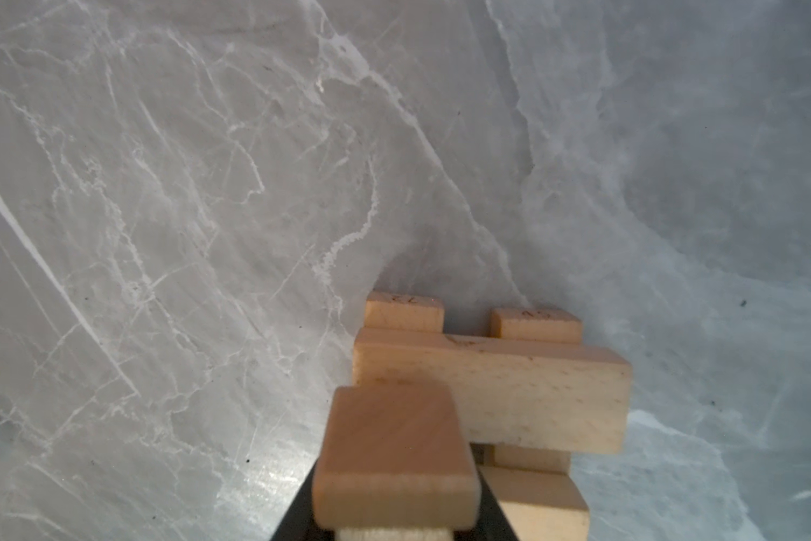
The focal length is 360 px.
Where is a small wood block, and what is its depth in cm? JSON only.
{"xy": [397, 474], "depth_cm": 6.4}
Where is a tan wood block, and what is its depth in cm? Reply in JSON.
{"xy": [393, 311], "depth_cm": 11.2}
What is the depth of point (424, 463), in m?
0.07
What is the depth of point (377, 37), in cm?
11.7
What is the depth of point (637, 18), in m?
0.11
